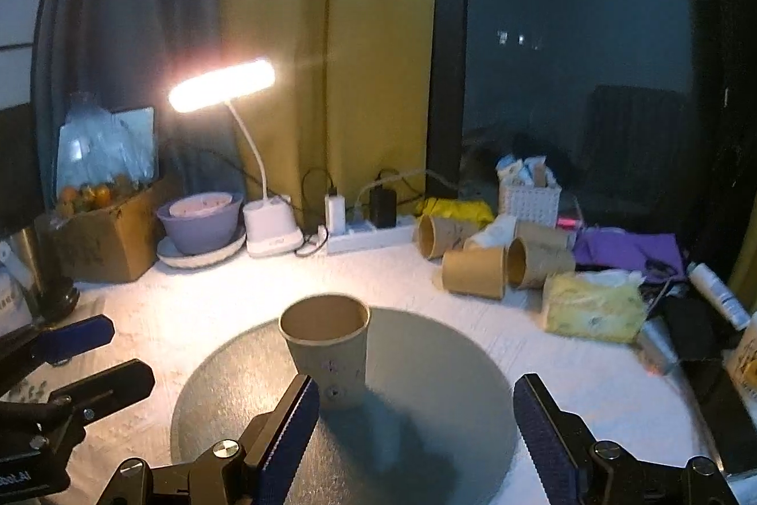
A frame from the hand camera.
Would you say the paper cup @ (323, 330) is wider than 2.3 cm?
Yes.
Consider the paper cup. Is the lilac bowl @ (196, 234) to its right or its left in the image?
Left.
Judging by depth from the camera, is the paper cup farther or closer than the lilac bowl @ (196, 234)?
Closer.
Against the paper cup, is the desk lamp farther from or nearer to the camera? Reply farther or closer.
Farther.
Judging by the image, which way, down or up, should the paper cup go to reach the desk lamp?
Up.
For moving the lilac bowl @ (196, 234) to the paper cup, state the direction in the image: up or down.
Down.
